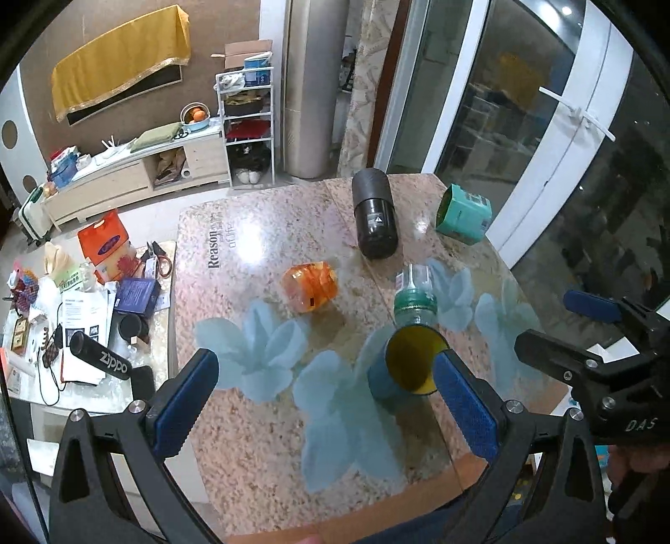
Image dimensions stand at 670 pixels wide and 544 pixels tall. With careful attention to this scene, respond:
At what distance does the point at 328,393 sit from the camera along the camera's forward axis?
1.050 feet

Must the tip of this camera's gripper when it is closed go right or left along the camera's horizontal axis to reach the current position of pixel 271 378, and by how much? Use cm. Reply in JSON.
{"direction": "left", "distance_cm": 7.8}

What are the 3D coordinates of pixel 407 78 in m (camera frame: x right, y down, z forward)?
(0.469, -1.217, 1.157)

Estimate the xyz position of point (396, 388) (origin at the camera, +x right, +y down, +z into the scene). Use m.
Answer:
(0.068, 0.112, 0.240)

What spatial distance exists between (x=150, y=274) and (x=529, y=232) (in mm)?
1288

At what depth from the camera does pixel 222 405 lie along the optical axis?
0.293 m

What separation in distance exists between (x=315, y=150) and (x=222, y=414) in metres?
1.704

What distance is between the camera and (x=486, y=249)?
1.671 feet

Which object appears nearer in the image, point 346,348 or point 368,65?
point 346,348

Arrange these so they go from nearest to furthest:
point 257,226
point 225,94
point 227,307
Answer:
point 227,307 → point 257,226 → point 225,94

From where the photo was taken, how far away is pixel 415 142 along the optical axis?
1.641 metres

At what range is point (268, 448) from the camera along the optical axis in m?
0.270

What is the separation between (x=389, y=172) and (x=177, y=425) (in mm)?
1991

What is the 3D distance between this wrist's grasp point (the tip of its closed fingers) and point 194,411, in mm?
75

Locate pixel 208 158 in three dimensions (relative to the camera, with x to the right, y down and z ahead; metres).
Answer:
(-0.834, -0.821, 1.485)

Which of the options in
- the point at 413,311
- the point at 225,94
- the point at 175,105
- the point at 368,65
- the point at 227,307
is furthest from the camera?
the point at 175,105

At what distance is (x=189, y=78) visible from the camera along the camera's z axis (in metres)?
1.172

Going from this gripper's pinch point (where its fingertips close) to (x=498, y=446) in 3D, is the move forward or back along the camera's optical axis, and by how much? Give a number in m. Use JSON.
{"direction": "back", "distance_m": 0.076}

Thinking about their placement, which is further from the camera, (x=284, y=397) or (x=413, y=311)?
(x=413, y=311)

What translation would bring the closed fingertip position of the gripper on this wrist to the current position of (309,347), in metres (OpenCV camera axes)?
(-0.029, 0.063, 0.223)

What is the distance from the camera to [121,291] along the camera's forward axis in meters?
0.623

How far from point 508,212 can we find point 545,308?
66.2 cm

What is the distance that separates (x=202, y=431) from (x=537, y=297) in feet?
4.794

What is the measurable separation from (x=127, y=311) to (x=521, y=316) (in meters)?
1.019

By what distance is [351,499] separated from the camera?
0.239m

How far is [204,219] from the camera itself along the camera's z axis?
18.60 inches

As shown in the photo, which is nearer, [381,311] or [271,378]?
[271,378]
